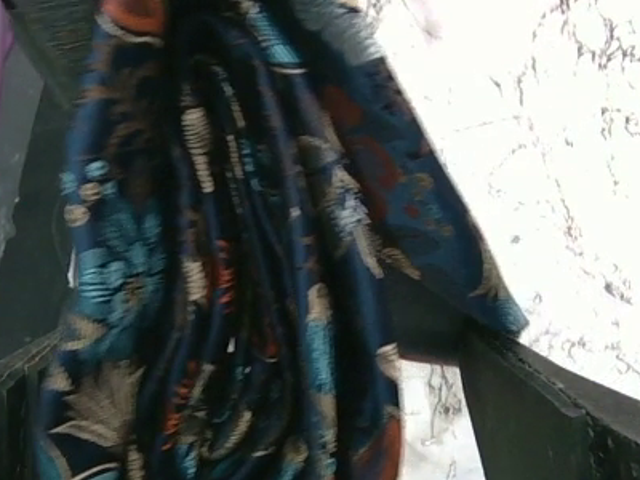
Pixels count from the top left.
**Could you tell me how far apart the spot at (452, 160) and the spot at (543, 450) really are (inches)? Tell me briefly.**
The distance separating the spot at (452, 160) and the spot at (543, 450) is roughly 9.1 in.

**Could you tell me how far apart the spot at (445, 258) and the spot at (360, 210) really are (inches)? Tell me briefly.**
The distance separating the spot at (445, 258) and the spot at (360, 210) is roughly 0.8 in.

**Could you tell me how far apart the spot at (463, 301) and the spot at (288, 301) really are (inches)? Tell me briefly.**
The distance separating the spot at (463, 301) and the spot at (288, 301) is roughly 1.4 in.

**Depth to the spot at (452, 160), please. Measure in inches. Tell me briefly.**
The distance from the camera to the spot at (452, 160) is 12.4 in.

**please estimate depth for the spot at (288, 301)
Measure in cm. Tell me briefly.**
The depth of the spot at (288, 301) is 11.3 cm.

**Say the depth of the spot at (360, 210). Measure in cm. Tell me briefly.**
The depth of the spot at (360, 210) is 10.5 cm.

